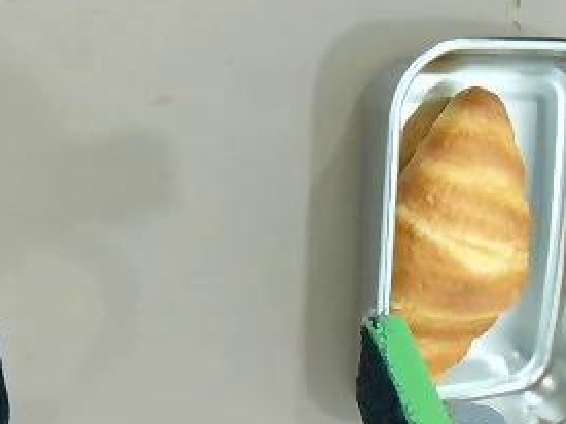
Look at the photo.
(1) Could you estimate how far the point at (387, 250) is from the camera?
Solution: 11.0 in
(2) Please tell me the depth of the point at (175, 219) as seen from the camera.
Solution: 12.1 in
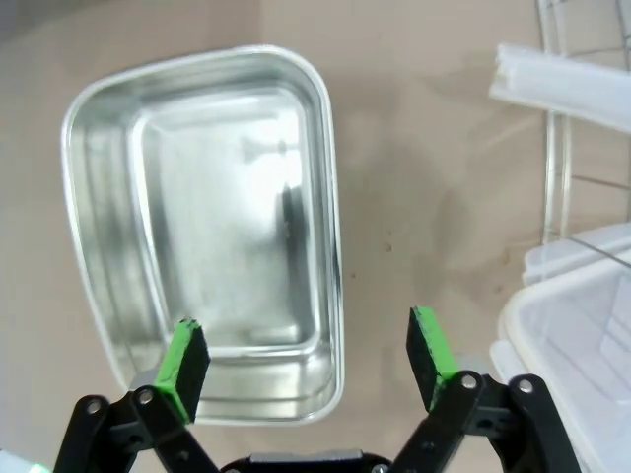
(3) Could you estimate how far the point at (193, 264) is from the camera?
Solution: 8.5 in
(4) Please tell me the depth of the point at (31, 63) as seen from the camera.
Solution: 6.8 in
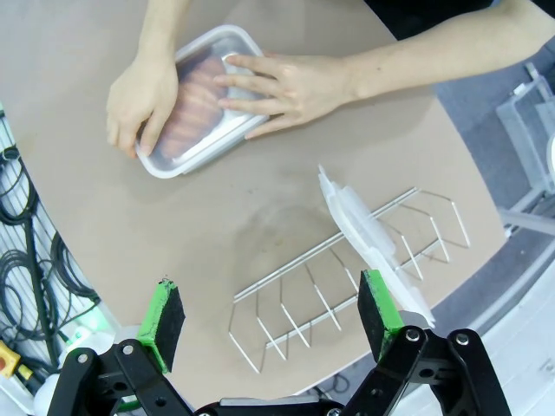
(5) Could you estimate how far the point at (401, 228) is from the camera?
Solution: 16.7 in
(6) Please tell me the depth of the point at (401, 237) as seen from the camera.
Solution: 16.7 in
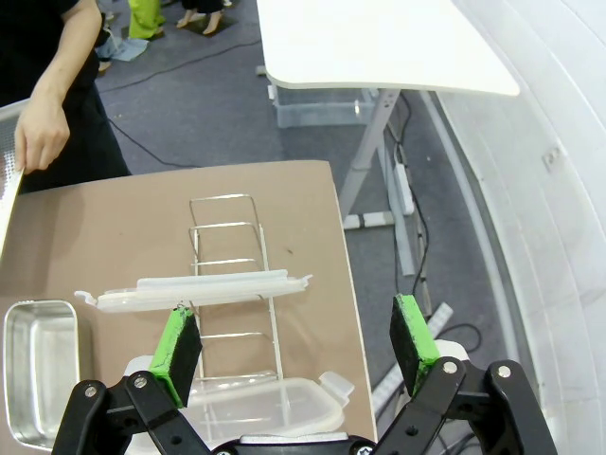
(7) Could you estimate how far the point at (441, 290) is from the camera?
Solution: 54.0 in
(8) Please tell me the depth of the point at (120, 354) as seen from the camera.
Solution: 14.6 in
